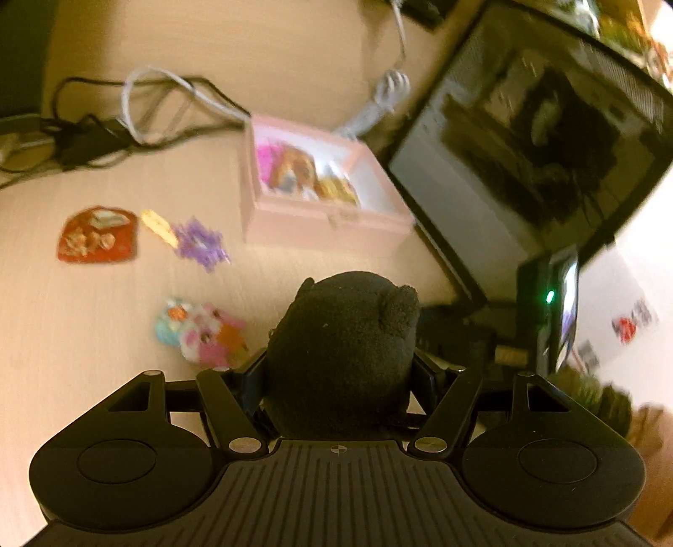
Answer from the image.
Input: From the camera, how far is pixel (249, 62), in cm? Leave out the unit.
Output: 36.4
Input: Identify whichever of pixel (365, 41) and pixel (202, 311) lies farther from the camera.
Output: pixel (365, 41)
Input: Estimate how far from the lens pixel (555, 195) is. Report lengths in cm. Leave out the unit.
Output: 32.4
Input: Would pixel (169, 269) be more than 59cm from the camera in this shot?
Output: no
